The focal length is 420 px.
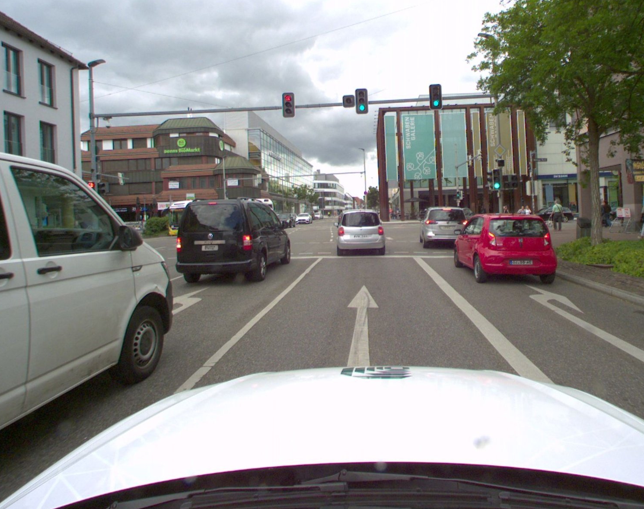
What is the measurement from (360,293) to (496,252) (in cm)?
294

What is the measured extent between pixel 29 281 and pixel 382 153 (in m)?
45.6

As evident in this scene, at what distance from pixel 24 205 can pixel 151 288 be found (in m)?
1.55

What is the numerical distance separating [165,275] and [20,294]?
70.2 inches

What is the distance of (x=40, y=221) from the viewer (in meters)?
2.98

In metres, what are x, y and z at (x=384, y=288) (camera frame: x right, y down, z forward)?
(1.27, 0.64, 8.13)

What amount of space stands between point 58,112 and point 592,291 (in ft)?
86.5

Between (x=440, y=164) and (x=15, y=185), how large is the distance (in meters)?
46.3

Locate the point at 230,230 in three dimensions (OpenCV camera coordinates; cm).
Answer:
(-228, -66, 1120)

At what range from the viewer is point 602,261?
908 cm

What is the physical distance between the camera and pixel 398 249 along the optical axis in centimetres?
1624

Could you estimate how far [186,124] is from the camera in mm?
63000

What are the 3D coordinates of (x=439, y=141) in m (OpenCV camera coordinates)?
(13.50, -12.52, 45.24)

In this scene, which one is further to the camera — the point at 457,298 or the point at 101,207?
the point at 457,298

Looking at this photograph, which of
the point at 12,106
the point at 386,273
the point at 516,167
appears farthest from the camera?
the point at 516,167

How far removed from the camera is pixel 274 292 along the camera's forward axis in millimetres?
8206

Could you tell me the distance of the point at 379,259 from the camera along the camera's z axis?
13.0 meters

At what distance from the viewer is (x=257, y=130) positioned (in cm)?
7537

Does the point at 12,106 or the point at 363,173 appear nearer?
the point at 12,106

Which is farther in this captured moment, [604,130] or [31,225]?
[604,130]

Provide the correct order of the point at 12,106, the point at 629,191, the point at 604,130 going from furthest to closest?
the point at 12,106
the point at 629,191
the point at 604,130

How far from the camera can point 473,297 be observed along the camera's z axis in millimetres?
7178

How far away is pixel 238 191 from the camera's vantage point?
56200mm
